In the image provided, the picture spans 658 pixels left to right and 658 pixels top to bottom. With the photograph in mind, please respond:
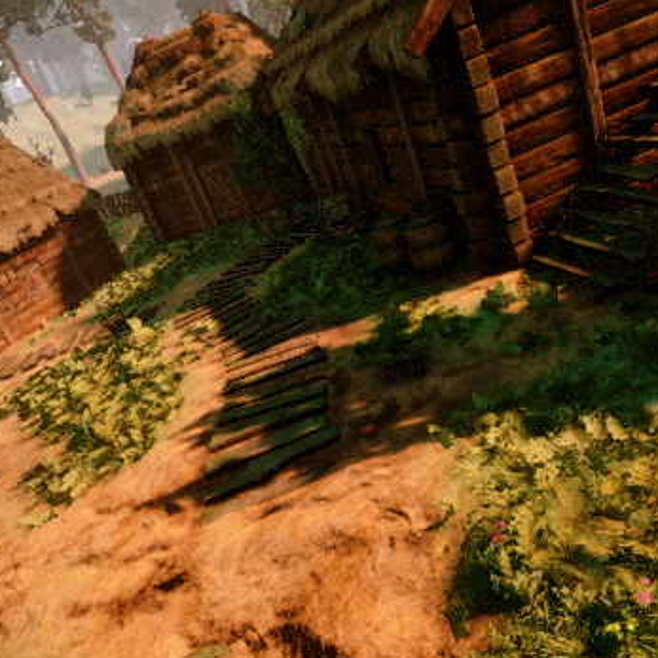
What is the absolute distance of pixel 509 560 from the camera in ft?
12.5

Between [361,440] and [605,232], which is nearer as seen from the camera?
[361,440]

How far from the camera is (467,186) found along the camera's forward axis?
340 inches

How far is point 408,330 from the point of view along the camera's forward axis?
8.23 m

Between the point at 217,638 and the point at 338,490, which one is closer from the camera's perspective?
the point at 217,638

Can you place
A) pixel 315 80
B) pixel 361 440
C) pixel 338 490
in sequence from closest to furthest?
pixel 338 490
pixel 361 440
pixel 315 80

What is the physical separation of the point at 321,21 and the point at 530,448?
11817 millimetres

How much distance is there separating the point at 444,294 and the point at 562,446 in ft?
14.6

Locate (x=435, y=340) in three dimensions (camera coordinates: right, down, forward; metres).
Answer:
(1.35, 0.15, 7.67)

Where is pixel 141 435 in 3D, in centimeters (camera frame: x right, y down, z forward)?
(-254, 145, 821)

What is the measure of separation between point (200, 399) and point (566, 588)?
20.2 feet

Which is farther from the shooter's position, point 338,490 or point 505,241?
point 505,241

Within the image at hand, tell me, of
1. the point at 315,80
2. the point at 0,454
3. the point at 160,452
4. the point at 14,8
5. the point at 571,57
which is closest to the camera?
the point at 160,452

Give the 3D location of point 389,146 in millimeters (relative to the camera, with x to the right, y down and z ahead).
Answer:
(1153, -3431, 11592)

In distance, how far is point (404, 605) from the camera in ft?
12.9

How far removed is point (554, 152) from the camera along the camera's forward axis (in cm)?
884

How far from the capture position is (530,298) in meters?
7.61

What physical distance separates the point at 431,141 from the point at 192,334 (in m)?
5.52

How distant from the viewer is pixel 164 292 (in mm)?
17217

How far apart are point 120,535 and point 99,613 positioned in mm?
1140

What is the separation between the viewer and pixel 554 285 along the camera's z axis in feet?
24.6

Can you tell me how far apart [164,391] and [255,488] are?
3.87 m

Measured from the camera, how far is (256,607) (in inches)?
173
